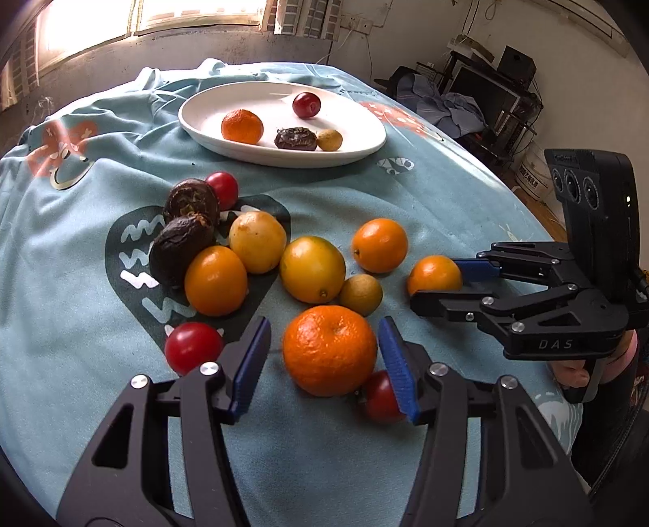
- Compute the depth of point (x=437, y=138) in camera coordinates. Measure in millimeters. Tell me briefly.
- I'd estimate 400 mm.
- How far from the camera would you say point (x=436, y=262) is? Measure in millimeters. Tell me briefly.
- Somewhere near 153 mm.
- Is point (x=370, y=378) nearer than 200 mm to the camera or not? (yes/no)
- yes
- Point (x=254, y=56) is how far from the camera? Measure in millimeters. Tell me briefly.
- Maybe 808 mm.
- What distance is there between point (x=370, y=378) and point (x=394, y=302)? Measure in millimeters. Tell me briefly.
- I get 67 mm.
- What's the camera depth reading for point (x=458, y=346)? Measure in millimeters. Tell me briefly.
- About 149 mm.
